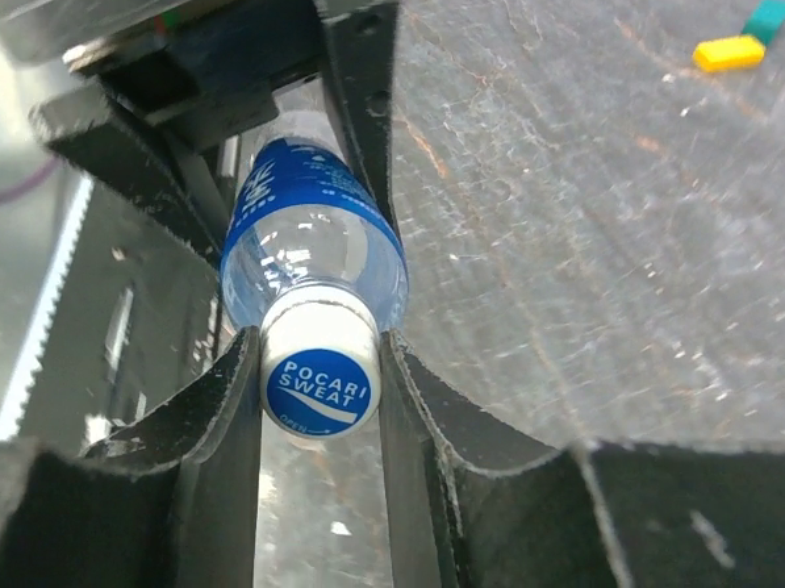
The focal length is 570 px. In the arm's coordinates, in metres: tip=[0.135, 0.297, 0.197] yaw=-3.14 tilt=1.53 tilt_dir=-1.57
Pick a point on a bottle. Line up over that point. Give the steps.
Bottle: at (314, 284)
Going straight down, the gripper lands at: (323, 337)
Error right in the image ≈ -0.001 m
Error up in the image ≈ 0.008 m
Image right, in the arm's axes = (cos(yaw), sin(yaw)) = (cos(-3.14), sin(-3.14)) = (-1.000, -0.002)
Image up, in the arm's axes = (-sin(yaw), cos(yaw)) = (0.002, -1.000)
Move = error right * image right + error up * image up = -0.001 * (-1.000, -0.002) + 0.008 * (0.002, -1.000) = (0.001, -0.008) m
Target = tip + move = (0.135, 0.297) + (0.001, -0.008) = (0.136, 0.289) m
Length of the move = sqrt(0.001^2 + (-0.008)^2) = 0.008 m
Already lined up (within 0.02 m)? 0.008 < 0.02, so yes
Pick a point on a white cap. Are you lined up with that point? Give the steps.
White cap: at (318, 387)
Going straight down, the gripper lands at: (323, 337)
Error right in the image ≈ 0.000 m
Error up in the image ≈ -0.020 m
Image right, in the arm's axes = (cos(yaw), sin(yaw)) = (cos(-3.14), sin(-3.14)) = (-1.000, -0.002)
Image up, in the arm's axes = (-sin(yaw), cos(yaw)) = (0.002, -1.000)
Move = error right * image right + error up * image up = 0.000 * (-1.000, -0.002) + (-0.020) * (0.002, -1.000) = (0.000, 0.020) m
Target = tip + move = (0.135, 0.297) + (0.000, 0.020) = (0.135, 0.317) m
Length of the move = sqrt(0.000^2 + 0.020^2) = 0.02000 m
Lined up (within 0.02 m)? 0.02000 >= 0.02, so no
